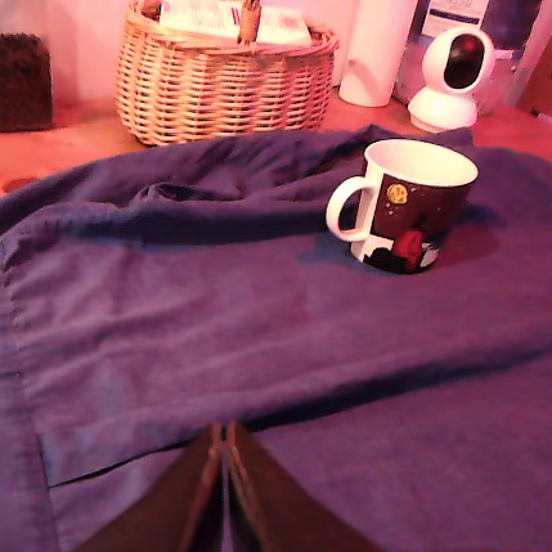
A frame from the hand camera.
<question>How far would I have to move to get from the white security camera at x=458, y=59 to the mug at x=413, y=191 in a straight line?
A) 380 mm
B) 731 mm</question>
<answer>A)</answer>
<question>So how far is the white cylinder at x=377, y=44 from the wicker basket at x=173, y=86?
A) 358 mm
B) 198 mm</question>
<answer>A)</answer>
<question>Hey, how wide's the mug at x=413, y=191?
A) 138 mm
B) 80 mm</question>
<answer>B)</answer>
